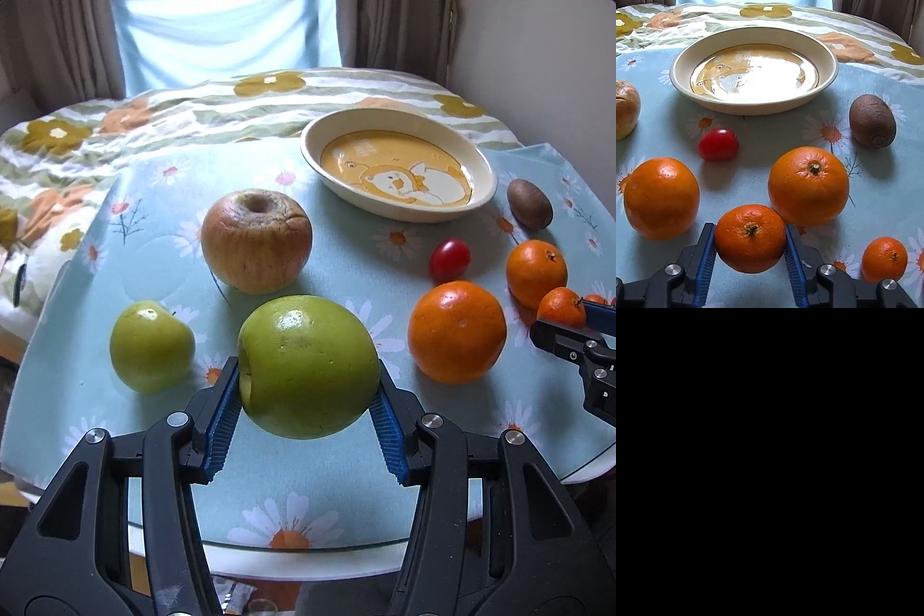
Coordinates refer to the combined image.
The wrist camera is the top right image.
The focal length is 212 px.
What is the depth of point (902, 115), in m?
0.207
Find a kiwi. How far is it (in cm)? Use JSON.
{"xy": [871, 121], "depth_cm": 16.3}
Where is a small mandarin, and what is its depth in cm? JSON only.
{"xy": [750, 237], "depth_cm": 10.0}
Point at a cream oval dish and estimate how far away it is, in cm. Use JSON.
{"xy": [827, 79], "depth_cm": 19.5}
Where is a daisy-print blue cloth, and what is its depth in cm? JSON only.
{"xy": [920, 183], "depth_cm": 16.1}
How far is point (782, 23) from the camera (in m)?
0.729
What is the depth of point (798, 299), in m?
0.073
